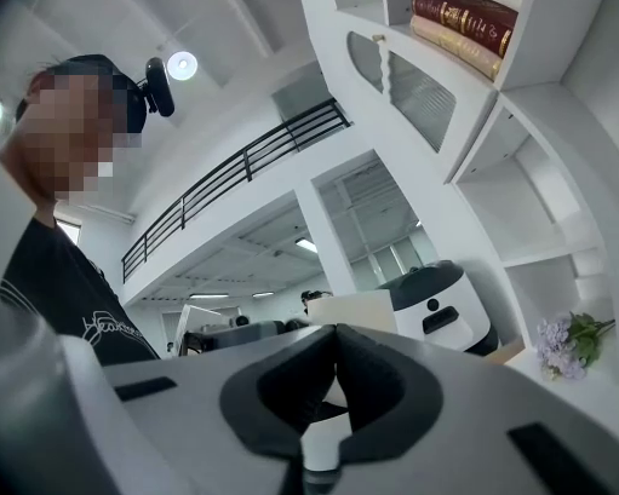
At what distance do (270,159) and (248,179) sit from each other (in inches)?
16.74

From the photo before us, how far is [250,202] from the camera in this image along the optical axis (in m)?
2.17

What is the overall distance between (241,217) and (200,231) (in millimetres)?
794

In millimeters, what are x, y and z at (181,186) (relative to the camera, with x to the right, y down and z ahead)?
(-2594, -1159, 3254)

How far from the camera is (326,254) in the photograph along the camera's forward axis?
1.71m

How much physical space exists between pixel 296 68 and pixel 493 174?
332.9cm

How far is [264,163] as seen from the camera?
2.40 meters

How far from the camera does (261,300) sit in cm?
575.4

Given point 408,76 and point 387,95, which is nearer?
point 408,76

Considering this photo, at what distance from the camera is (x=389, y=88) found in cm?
39.0

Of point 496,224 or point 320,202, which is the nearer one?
point 496,224

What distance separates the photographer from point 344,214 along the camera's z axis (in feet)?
9.78

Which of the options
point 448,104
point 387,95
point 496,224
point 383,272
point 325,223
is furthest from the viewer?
point 383,272

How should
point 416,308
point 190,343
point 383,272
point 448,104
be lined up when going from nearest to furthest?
point 190,343 → point 448,104 → point 416,308 → point 383,272

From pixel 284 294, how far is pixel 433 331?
5.18m

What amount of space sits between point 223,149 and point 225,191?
1.17 metres

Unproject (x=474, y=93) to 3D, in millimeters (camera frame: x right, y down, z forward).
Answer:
(248, -242, 159)

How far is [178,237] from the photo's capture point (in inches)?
105.52

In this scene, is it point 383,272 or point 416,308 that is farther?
point 383,272

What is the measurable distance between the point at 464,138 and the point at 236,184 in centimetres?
275.0

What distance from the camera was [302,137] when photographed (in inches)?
92.19

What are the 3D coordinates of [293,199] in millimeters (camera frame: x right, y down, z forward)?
(-192, -565, 2113)

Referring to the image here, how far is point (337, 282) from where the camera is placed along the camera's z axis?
1634mm
